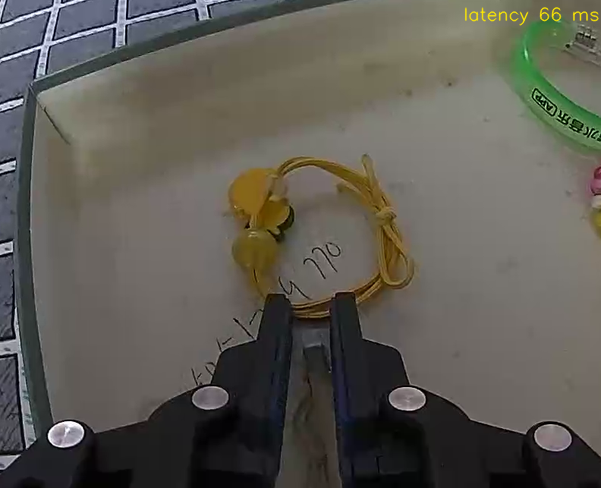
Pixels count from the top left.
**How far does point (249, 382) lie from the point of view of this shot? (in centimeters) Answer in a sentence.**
From the lens, point (249, 382) is about 8.8 centimetres away.

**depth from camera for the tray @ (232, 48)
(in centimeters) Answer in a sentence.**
From where the picture was taken, the tray @ (232, 48) is about 15.8 centimetres away.

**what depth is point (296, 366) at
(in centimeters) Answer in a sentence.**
The camera depth at point (296, 366) is 12.7 centimetres.

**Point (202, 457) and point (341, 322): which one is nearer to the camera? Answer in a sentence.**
Between point (341, 322) and point (202, 457), the nearer to the camera turns out to be point (202, 457).

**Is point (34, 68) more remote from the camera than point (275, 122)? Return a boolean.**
True

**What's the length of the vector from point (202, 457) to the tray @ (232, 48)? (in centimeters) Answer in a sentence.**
A string stretched from point (202, 457) to the tray @ (232, 48) would measure 13.7 centimetres.

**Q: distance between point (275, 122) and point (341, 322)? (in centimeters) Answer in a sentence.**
The straight-line distance between point (275, 122) and point (341, 322) is 8.8 centimetres.

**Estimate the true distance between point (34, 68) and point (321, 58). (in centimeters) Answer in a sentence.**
The distance of point (34, 68) from point (321, 58) is about 14.4 centimetres.

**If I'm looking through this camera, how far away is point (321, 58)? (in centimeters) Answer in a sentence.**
From the look of it, point (321, 58) is 16.9 centimetres from the camera.

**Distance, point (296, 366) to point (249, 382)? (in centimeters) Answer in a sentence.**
The actual distance between point (296, 366) and point (249, 382) is close to 4.0 centimetres.

